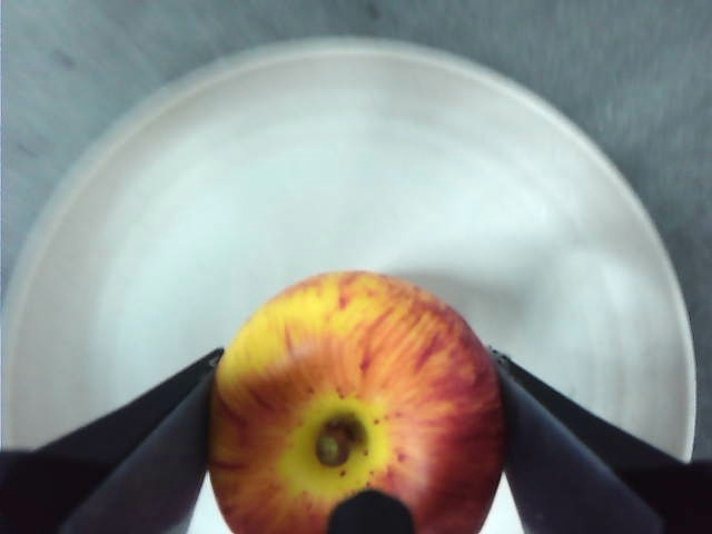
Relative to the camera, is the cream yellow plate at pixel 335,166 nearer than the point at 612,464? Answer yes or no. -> no
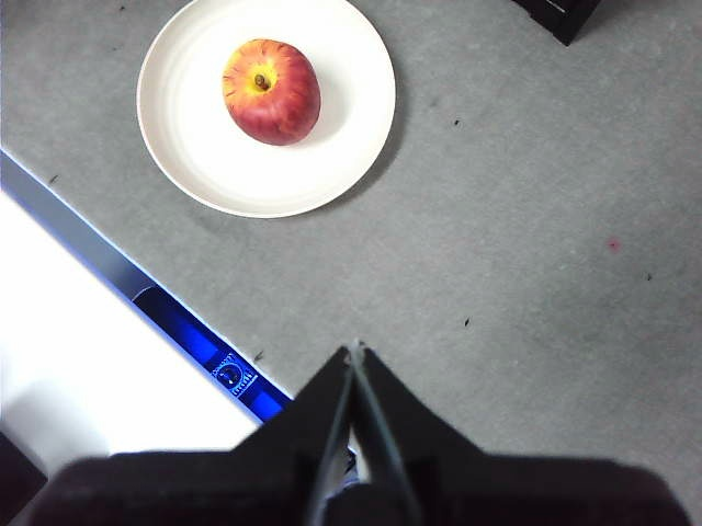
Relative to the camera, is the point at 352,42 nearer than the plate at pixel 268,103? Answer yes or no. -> no
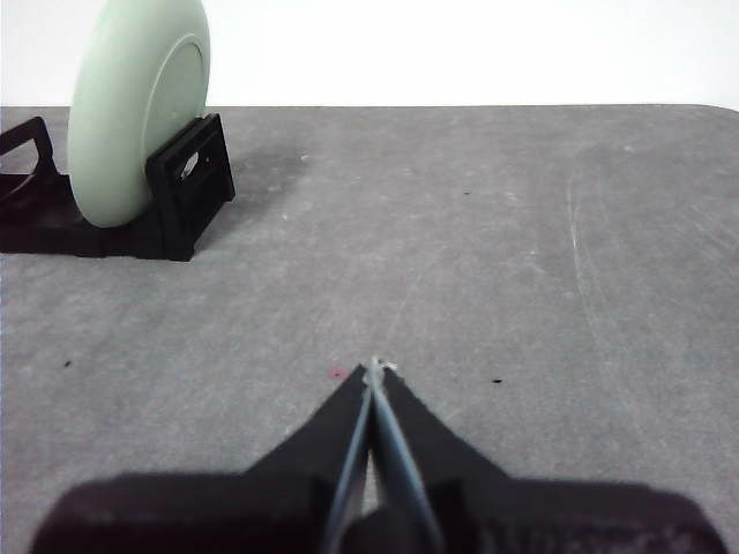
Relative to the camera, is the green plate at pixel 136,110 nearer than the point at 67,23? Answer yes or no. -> yes
